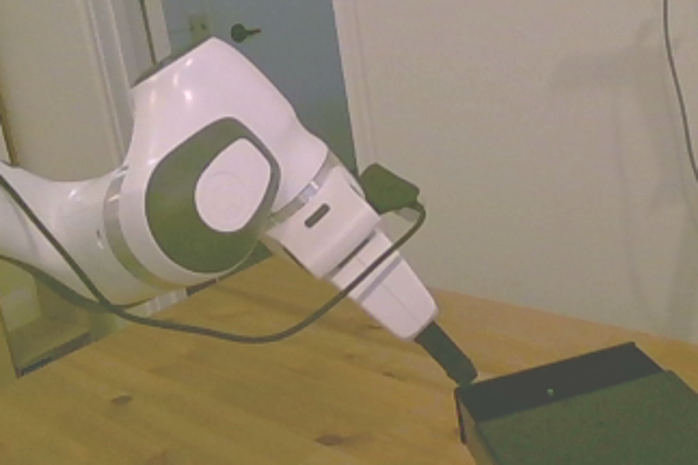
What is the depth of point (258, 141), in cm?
57.7
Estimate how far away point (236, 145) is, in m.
0.56
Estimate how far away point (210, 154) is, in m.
0.54
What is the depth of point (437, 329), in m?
0.66
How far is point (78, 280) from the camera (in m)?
0.59
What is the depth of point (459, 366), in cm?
68.7
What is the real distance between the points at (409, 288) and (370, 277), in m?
0.03
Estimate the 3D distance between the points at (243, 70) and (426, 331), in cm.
24.4
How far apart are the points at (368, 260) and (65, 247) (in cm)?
20.8
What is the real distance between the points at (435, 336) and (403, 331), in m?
0.07
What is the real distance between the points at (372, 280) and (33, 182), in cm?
24.4
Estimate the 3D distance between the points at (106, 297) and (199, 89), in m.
0.16
